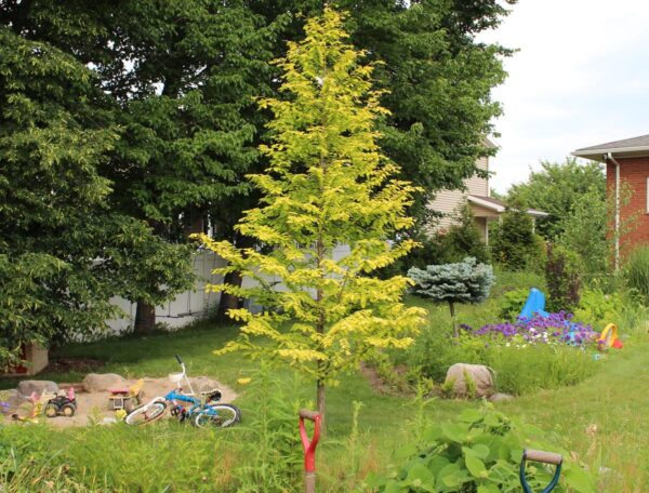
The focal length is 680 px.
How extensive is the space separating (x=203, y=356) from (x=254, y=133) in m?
4.26

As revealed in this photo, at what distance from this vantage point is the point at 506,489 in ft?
10.2

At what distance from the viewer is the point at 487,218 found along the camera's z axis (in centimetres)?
3089

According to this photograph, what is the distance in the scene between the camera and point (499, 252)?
23.2 metres

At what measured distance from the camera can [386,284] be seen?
20.0 ft

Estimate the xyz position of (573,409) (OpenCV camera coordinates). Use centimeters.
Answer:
(258, 169, 699)

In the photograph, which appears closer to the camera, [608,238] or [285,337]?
[285,337]

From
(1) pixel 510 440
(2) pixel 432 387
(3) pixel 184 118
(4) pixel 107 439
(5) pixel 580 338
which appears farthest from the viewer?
(3) pixel 184 118

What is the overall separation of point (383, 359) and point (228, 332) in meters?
6.22

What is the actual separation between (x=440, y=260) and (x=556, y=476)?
17.6m

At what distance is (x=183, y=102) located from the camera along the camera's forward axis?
1105 centimetres

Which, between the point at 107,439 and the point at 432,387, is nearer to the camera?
the point at 107,439

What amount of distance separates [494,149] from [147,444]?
13291 mm

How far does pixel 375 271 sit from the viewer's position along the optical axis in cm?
1762

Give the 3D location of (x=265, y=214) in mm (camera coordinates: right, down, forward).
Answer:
(-556, -301, 6371)

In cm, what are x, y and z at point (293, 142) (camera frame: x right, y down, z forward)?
(-29, -99, 638)

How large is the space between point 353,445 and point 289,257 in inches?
90.1

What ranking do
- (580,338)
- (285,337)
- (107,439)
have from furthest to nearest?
(580,338), (285,337), (107,439)

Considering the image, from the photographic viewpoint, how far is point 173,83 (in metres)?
12.2

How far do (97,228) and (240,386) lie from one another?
3.09 metres

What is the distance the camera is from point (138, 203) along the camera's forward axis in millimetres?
11070

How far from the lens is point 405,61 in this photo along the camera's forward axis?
540 inches

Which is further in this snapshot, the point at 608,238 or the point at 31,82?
the point at 608,238
